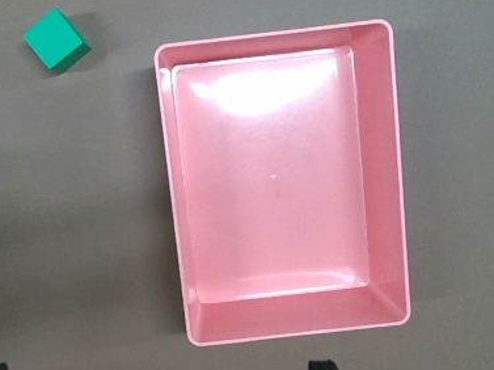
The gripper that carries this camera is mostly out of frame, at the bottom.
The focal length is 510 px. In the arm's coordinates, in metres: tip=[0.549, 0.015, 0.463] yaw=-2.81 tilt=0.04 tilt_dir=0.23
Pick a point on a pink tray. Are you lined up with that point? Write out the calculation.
Pink tray: pixel (288, 327)
Spot straight below the gripper: (196, 190)
Offset right in the picture: about 0.103 m
Offset up in the picture: about -0.146 m
Picture right, in the arm's axes = (cos(yaw), sin(yaw)) = (cos(-2.81), sin(-2.81)) = (-0.946, -0.326)
Picture up, in the arm's axes = (-sin(yaw), cos(yaw)) = (0.326, -0.946)
Move = offset right * picture right + offset up * picture up = 0.103 * (-0.946, -0.326) + (-0.146) * (0.326, -0.946) = (-0.145, 0.105) m
Goal = tip + move = (0.549, 0.015) + (-0.145, 0.105) = (0.404, 0.120) m
Length of the move = sqrt((-0.145)^2 + 0.105^2) = 0.179 m
Lined up (within 0.02 m)? 0.179 >= 0.02, so no
